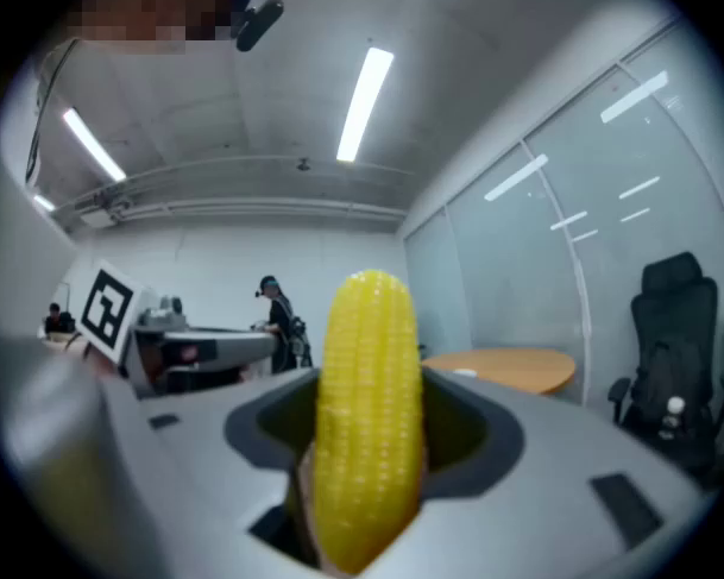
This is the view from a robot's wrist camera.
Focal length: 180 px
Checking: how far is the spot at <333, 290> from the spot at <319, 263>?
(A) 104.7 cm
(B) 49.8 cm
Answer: (B) 49.8 cm
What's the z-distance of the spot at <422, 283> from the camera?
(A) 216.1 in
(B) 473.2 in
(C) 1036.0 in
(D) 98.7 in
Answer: (D) 98.7 in
